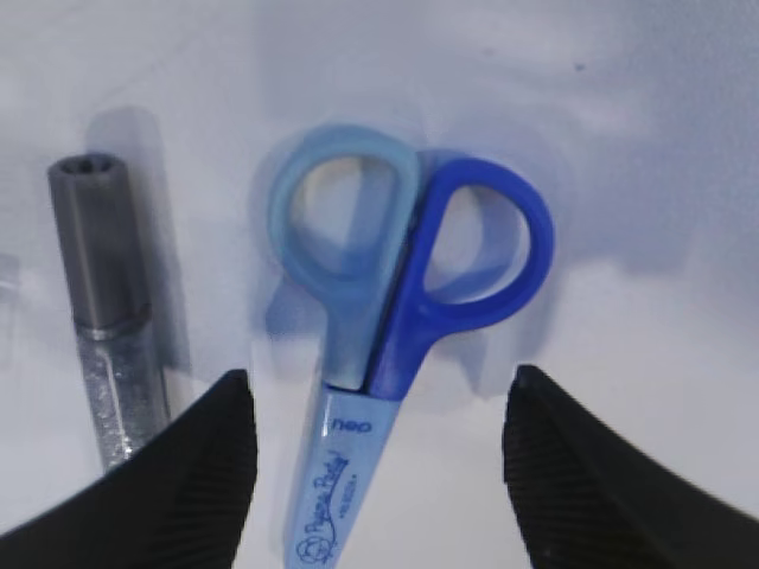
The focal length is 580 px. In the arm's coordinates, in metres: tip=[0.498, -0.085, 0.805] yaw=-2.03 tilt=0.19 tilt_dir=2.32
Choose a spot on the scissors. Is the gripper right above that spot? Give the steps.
Scissors: at (386, 323)
Where the gripper would land: (376, 383)
Gap right in the picture ≈ 0.001 m
Gap up in the picture ≈ 0.013 m
Picture right, in the arm's axes = (cos(yaw), sin(yaw)) = (cos(-2.03), sin(-2.03)) = (-0.443, -0.896)
Picture up, in the arm's axes = (-sin(yaw), cos(yaw)) = (0.896, -0.443)
Move = gap right * picture right + gap up * picture up = 0.001 * (-0.443, -0.896) + 0.013 * (0.896, -0.443) = (0.011, -0.007) m
New position = tip + move = (0.498, -0.085) + (0.011, -0.007) = (0.509, -0.092) m
Distance to move = sqrt(0.011^2 + (-0.007)^2) = 0.013 m
Lined up (within 0.02 m)? 0.013 < 0.02, so yes
